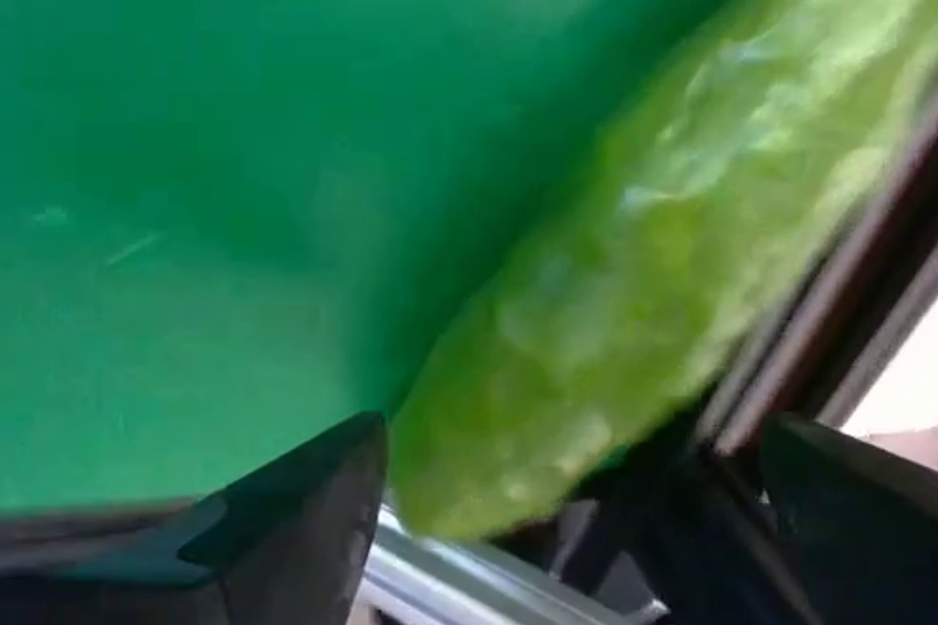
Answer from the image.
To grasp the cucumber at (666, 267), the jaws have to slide right.
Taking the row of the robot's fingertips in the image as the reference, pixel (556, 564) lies below it.
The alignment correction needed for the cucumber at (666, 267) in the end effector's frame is 1.5 centimetres to the right and 2.8 centimetres up.
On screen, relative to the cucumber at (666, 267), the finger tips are lower.
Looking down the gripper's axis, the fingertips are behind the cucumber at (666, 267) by 1.9 centimetres.
